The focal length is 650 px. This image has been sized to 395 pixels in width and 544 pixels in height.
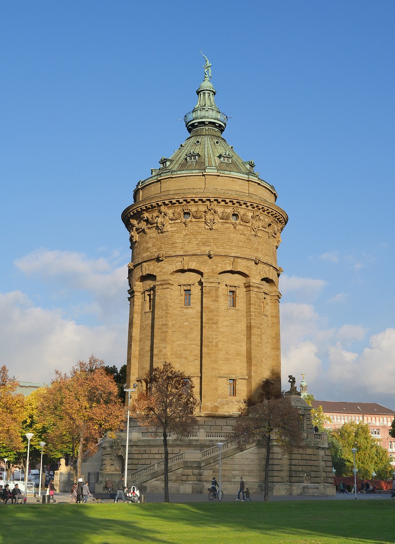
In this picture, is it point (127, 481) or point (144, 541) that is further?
point (127, 481)

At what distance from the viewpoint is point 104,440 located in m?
50.1

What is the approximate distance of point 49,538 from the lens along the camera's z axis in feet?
63.0

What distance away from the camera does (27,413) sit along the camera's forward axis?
244 ft

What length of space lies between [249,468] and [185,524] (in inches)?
812

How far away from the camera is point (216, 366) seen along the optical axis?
50.7 meters

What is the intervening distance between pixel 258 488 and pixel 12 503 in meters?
16.7

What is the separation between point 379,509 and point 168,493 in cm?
1328

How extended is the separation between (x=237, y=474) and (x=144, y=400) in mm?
8019

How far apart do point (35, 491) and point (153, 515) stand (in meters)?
21.3

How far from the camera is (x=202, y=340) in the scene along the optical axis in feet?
168

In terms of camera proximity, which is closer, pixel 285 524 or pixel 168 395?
pixel 285 524

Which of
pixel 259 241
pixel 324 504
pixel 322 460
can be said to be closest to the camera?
pixel 324 504

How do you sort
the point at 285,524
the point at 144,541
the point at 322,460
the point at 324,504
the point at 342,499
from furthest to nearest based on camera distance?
the point at 322,460, the point at 342,499, the point at 324,504, the point at 285,524, the point at 144,541

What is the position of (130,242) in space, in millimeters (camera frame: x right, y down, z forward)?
(-6090, -2743, 59188)

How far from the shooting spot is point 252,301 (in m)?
53.2

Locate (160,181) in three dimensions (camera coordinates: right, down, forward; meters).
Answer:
(-3.22, -7.92, 56.66)

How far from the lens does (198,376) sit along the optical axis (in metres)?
51.0

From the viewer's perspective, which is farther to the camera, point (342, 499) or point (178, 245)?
point (178, 245)

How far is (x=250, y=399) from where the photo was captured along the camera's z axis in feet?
167

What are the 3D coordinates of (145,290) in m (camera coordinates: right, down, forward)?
(-4.48, 1.59, 55.69)

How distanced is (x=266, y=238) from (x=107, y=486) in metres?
25.0

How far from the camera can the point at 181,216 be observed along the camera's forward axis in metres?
54.2
